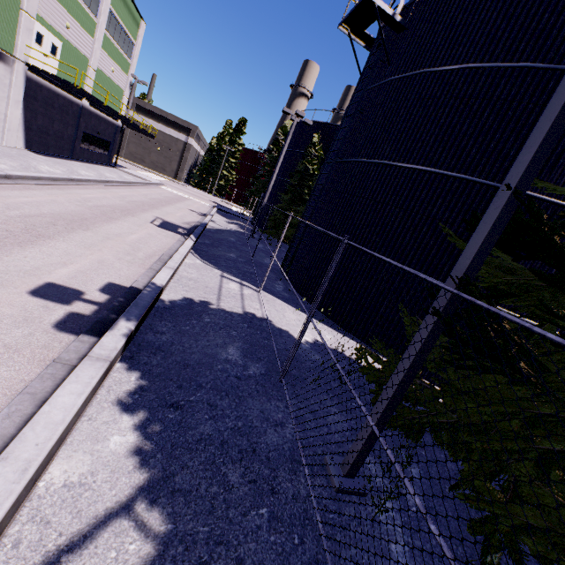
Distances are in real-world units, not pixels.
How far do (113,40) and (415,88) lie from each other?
97.2ft

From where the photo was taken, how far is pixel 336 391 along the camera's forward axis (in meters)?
6.24

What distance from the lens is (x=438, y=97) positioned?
9094 mm

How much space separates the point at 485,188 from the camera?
813 centimetres

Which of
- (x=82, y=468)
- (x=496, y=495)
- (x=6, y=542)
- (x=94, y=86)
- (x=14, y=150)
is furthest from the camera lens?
(x=94, y=86)

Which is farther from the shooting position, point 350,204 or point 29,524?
point 350,204

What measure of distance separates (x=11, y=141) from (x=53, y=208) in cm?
1310

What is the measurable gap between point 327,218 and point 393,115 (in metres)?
4.36

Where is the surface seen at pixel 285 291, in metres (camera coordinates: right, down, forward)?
(0.13, 0.40, 12.20)

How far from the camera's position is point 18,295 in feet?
17.0

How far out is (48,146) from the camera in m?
21.9

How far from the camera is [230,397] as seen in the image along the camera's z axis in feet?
15.9

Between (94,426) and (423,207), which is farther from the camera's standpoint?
(423,207)

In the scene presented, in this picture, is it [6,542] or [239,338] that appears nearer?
[6,542]

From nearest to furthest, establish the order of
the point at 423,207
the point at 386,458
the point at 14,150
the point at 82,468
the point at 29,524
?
the point at 29,524, the point at 82,468, the point at 386,458, the point at 423,207, the point at 14,150

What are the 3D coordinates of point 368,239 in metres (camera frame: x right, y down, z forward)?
(3.12, -1.55, 10.25)

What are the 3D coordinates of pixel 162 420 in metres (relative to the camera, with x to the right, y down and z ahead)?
(-1.74, 2.01, 4.11)

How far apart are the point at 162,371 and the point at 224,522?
8.99 feet

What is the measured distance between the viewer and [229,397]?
483 cm

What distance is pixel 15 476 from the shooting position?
247 centimetres

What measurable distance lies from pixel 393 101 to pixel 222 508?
12.7m

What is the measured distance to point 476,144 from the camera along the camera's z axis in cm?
828

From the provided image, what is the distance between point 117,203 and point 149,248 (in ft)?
24.4
